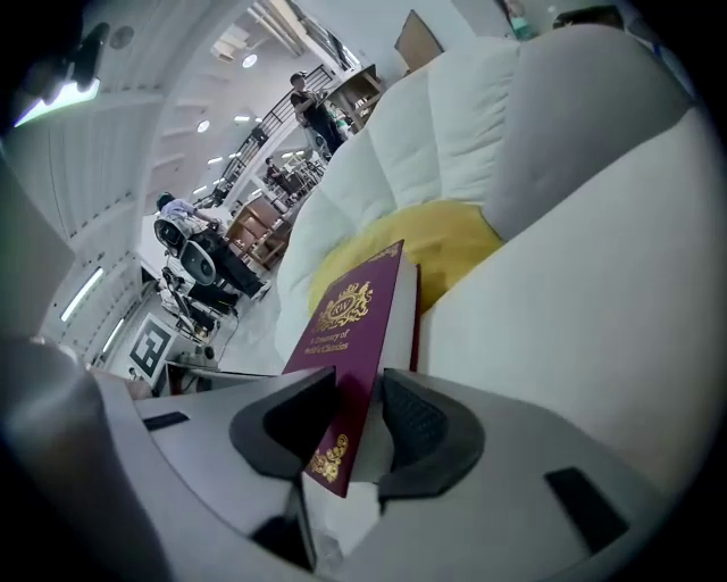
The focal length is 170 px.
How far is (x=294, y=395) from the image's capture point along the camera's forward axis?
6.9cm

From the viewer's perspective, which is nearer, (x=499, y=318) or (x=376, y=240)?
(x=499, y=318)

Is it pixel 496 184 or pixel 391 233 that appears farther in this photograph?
pixel 391 233

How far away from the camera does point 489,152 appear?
0.646 feet

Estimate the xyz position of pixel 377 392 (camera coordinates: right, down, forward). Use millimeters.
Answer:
(11, 68, 99)

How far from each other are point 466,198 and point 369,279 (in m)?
0.268

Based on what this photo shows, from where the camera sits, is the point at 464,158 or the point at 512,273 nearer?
the point at 512,273

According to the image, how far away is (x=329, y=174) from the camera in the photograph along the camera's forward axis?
0.520m

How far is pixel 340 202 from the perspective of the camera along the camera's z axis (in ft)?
1.658

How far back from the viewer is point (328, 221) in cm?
51.1

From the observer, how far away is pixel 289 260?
528 mm

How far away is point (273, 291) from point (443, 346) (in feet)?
5.260

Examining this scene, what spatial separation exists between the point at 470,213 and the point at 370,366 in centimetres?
28.2

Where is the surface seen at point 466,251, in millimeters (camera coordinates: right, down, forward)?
(136, -44, 200)

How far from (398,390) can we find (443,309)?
89 mm

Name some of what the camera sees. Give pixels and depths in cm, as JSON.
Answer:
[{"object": "cover", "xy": [351, 318], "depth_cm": 14.0}]

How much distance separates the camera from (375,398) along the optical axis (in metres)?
0.097

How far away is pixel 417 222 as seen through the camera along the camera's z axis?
0.990 ft
